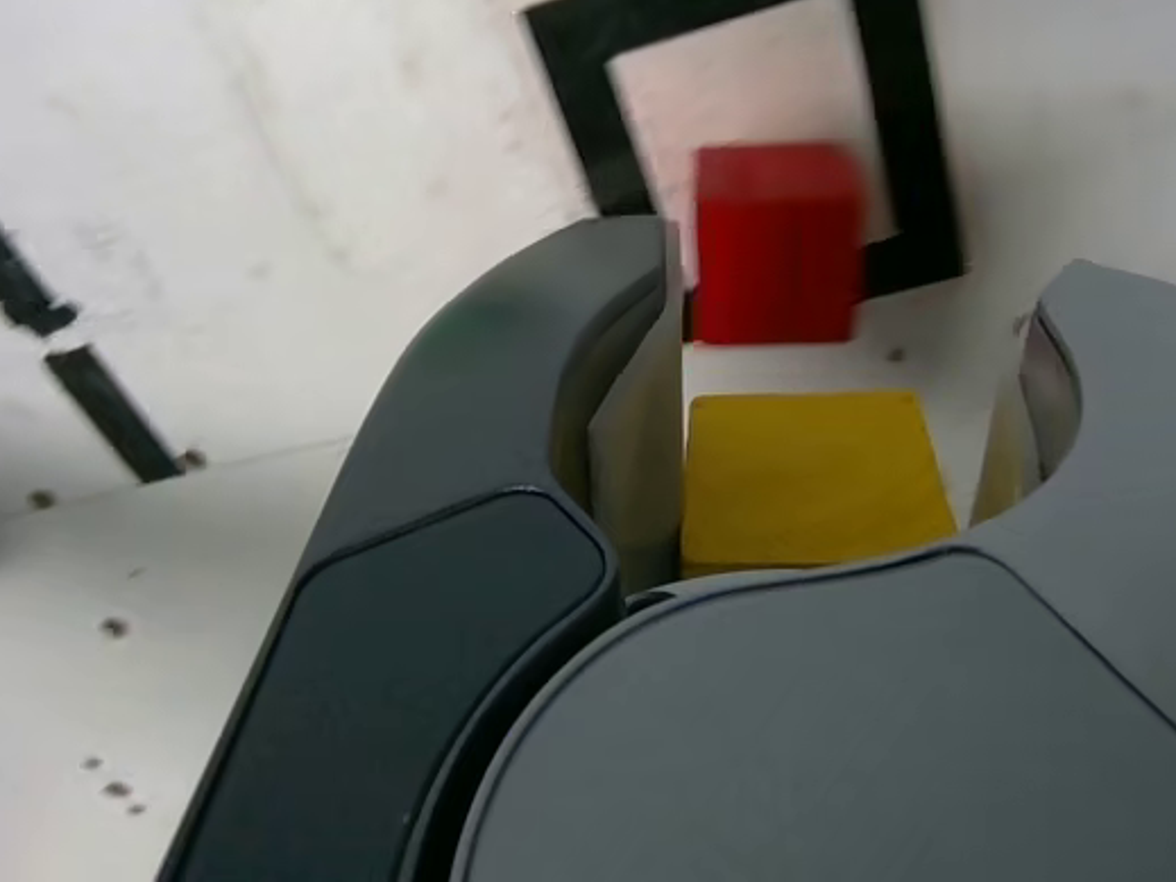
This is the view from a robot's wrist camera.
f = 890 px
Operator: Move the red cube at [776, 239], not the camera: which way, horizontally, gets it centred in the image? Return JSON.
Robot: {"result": "left"}
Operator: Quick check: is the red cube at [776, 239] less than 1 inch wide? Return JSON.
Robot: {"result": false}
